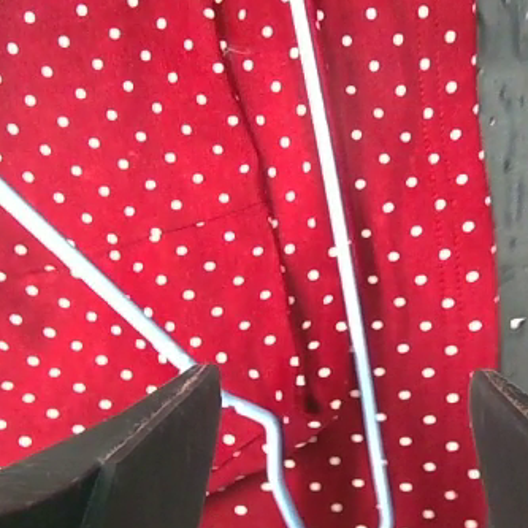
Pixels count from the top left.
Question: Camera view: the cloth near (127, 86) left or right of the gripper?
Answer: left

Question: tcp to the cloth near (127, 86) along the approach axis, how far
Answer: around 4.3 in

